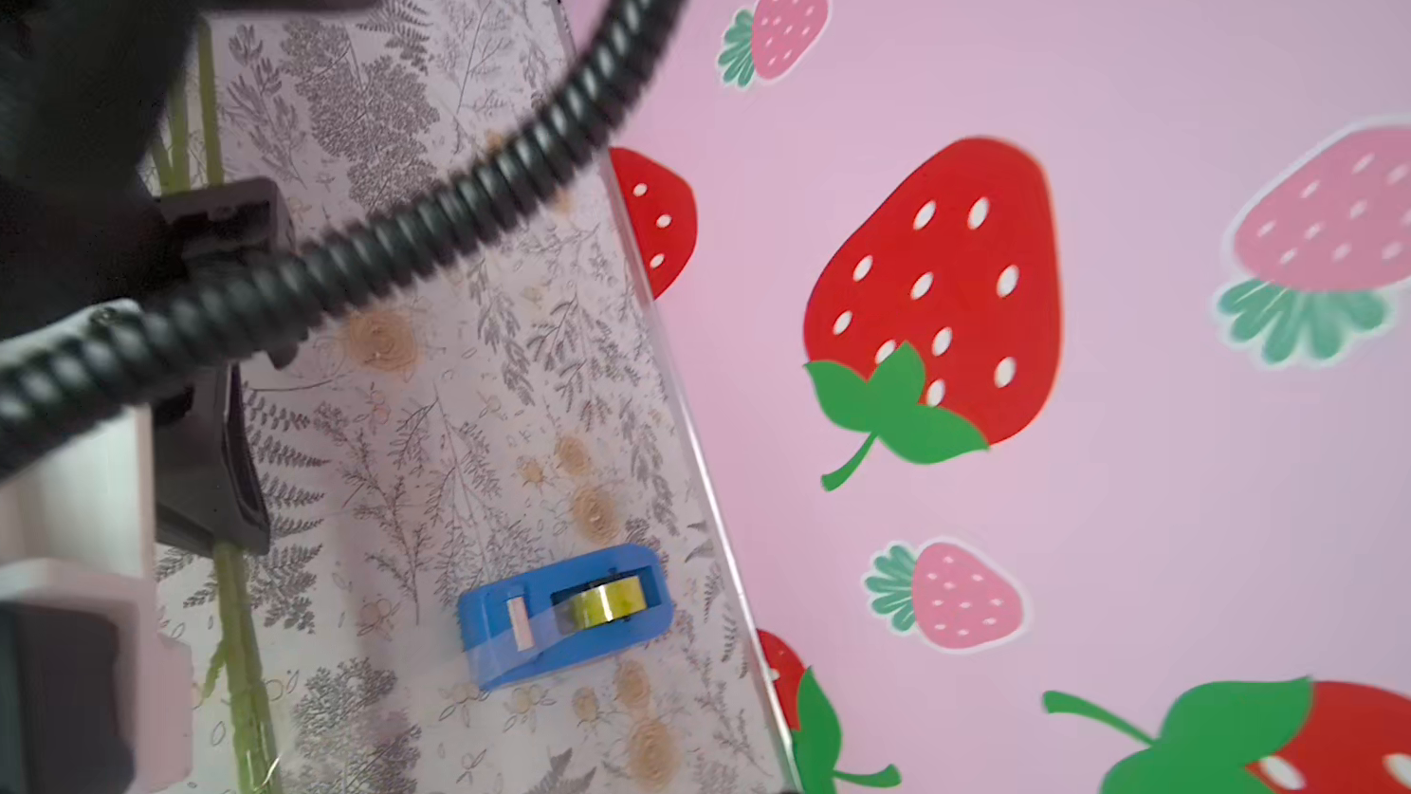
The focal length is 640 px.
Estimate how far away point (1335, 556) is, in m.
0.291
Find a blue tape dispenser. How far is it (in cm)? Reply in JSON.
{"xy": [557, 618], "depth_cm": 35.1}
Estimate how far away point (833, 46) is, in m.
0.457
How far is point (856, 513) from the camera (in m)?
0.461
